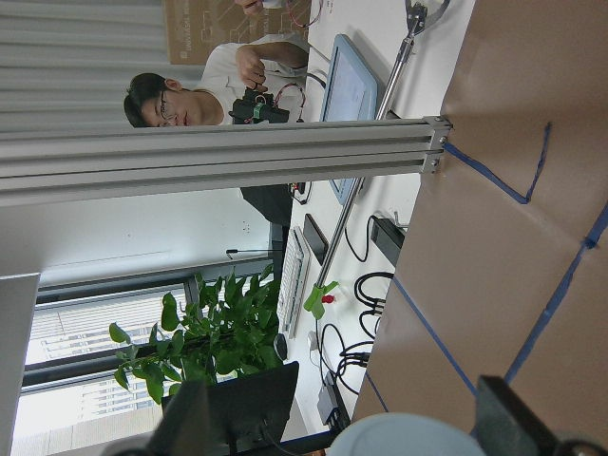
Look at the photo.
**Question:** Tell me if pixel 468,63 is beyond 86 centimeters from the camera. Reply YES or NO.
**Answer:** NO.

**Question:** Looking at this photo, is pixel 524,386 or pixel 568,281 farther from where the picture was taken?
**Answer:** pixel 524,386

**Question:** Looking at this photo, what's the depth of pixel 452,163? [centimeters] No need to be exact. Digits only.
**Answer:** 53

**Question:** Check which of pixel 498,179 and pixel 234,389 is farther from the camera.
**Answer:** pixel 234,389

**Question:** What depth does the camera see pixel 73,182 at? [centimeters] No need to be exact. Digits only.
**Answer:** 41

